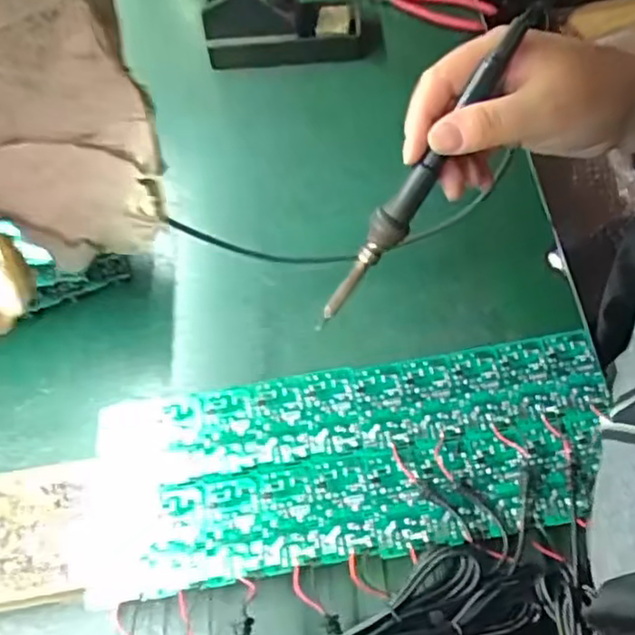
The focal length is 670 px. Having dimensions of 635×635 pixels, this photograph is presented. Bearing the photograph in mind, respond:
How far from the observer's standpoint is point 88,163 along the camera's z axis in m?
0.132

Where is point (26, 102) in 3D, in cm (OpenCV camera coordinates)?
(-4.8, -3.6, 12.3)

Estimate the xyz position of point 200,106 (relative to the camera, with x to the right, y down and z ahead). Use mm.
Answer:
(-112, -210, 704)

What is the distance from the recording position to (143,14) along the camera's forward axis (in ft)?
2.975

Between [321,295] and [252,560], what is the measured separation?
0.202 metres

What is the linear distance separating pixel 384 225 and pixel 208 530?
0.208 metres

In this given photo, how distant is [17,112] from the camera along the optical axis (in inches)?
4.85

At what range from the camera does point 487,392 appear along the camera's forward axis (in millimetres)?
434

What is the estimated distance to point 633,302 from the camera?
42.2 cm

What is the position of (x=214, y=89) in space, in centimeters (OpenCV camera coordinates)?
(-9.8, -22.6, 69.7)

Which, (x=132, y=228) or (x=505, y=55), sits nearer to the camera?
(x=132, y=228)

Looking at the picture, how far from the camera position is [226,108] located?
0.700 m

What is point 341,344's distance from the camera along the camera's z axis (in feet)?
1.634

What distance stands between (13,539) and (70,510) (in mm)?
33

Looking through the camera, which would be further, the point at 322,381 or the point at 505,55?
the point at 322,381

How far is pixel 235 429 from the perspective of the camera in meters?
0.445

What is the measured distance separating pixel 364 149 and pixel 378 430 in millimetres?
337

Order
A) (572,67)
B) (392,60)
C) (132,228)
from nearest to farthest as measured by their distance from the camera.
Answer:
(132,228) < (572,67) < (392,60)

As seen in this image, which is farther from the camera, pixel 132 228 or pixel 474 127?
pixel 474 127

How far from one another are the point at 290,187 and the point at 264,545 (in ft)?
1.181

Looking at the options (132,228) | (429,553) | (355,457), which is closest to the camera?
(132,228)

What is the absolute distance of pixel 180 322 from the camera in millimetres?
527

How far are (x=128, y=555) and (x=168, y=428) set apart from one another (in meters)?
0.080
